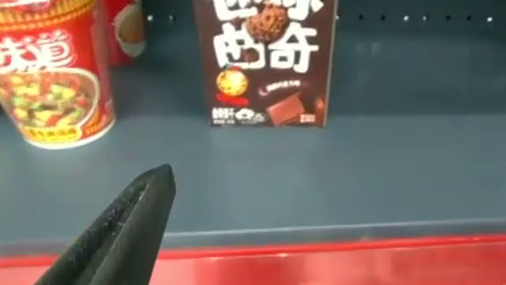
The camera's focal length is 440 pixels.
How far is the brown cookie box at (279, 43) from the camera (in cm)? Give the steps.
Real span ≈ 8.4 cm
Endpoints: (201, 43), (332, 43)
Span in pixels = 332 − 201 = 131 px
Distance from the camera = focal length × real span / span in pixels = 440 × 8.4 / 131 = 28.2 cm
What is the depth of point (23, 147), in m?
0.295
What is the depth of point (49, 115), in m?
0.279
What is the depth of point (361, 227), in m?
0.250
